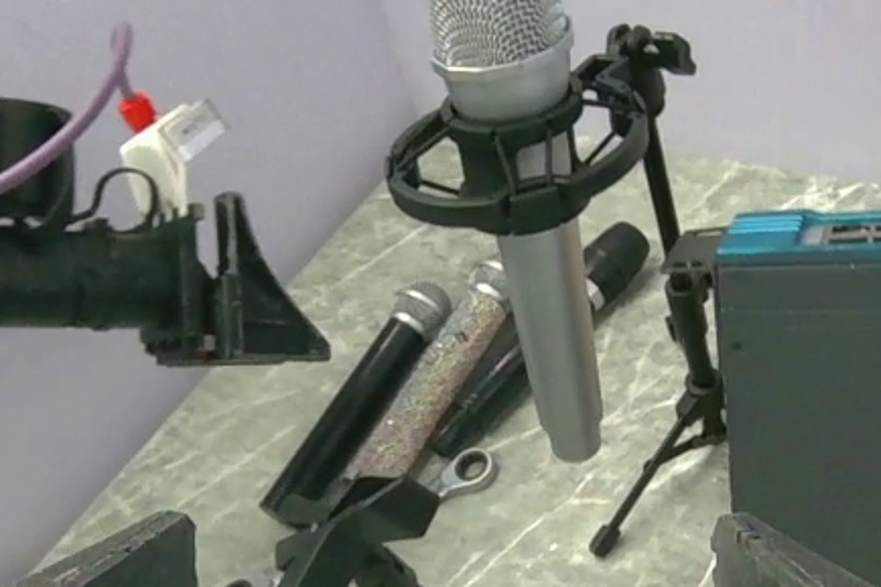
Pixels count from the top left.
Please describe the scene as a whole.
Several microphones are present, one of them upright in a black mount and others lying on a grey-green marbled surface against pale walls. A ring-ended wrench lies near them, and a dark box with a teal top stands on the right beside a slim black stand. Black mechanical parts with a purple cable extend in from the left, and dark jaw-like parts appear along the bottom edge.
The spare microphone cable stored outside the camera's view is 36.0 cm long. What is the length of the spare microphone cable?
The spare microphone cable is 36.0 cm long.
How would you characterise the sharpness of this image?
The image is somewhat soft, with fine details slightly blurred.
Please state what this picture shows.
The picture shows a silver microphone held upright in a black shock mount, with further microphones lying on a marbled surface behind it.
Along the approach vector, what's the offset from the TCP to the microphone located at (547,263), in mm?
Approximately 189 mm
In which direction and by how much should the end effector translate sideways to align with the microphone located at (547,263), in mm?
Right 30 mm
